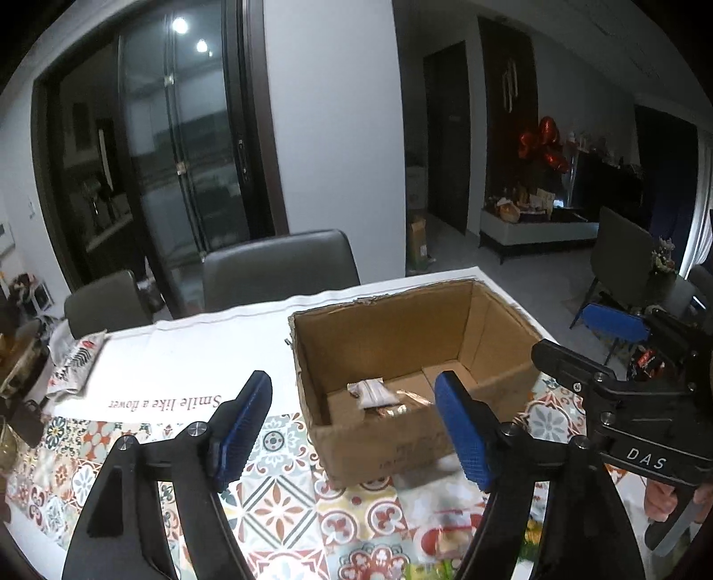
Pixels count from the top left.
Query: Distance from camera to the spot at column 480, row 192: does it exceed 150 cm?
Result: yes
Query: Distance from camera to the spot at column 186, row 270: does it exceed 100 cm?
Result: yes
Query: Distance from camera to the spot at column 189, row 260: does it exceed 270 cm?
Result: no
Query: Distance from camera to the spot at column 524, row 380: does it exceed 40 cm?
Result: no
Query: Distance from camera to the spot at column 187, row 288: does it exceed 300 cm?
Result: no
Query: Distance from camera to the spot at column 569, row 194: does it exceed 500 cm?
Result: no
